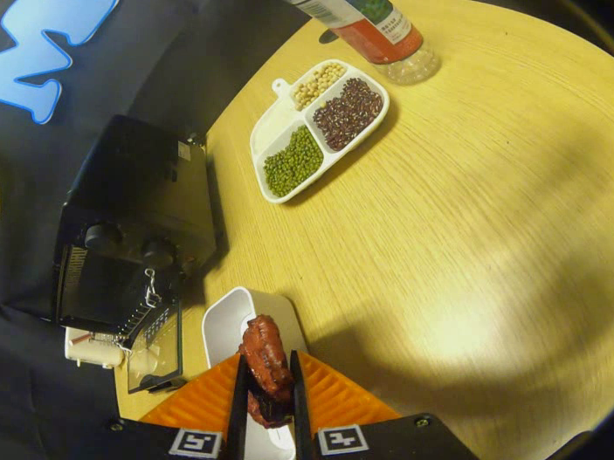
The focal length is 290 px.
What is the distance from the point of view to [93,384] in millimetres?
631

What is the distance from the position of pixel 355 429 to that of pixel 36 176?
714mm

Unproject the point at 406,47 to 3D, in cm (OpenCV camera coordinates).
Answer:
(8.5, -16.0, 16.2)

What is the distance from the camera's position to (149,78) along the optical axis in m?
0.372

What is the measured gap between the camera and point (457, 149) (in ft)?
0.526

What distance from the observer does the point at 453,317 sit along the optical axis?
13.3 centimetres

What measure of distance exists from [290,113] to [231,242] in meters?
0.180

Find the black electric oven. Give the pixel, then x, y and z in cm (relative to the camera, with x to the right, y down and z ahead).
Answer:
[134,227], at (-16.5, -0.4, 23.1)

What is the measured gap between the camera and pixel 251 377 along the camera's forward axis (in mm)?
111

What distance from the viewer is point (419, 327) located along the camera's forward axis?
0.474ft

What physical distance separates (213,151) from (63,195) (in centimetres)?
39.2

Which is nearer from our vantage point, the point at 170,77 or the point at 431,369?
the point at 431,369

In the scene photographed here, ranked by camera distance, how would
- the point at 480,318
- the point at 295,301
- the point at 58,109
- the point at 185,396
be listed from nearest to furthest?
the point at 185,396
the point at 480,318
the point at 295,301
the point at 58,109

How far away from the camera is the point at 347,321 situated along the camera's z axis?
0.179 metres

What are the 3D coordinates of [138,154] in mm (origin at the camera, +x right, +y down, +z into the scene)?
(-212, -113, 298)

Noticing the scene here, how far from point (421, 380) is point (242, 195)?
285 millimetres

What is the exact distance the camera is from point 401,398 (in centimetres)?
13.1

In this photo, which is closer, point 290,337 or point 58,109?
point 290,337
